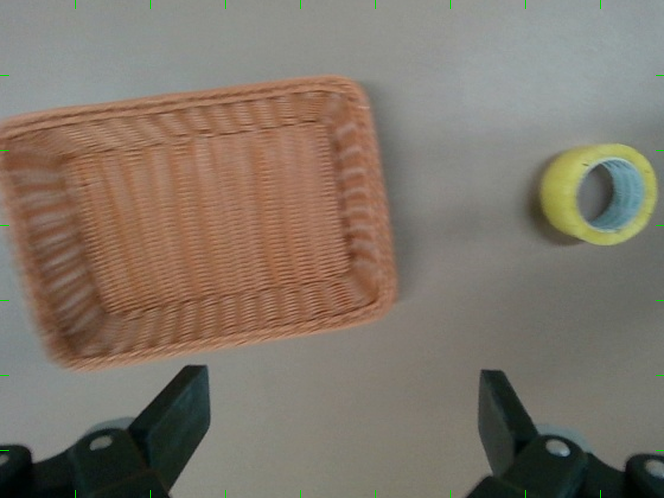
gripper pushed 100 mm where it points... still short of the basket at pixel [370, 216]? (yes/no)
yes
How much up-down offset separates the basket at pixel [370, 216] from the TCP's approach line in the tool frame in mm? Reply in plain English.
Measured in the wrist cam image, the basket at pixel [370, 216]'s vertical distance from the end effector's aim line is 41 mm up.
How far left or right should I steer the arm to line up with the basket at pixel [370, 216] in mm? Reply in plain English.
The side-to-side move that centers the gripper on the basket at pixel [370, 216] is 7 mm to the right.
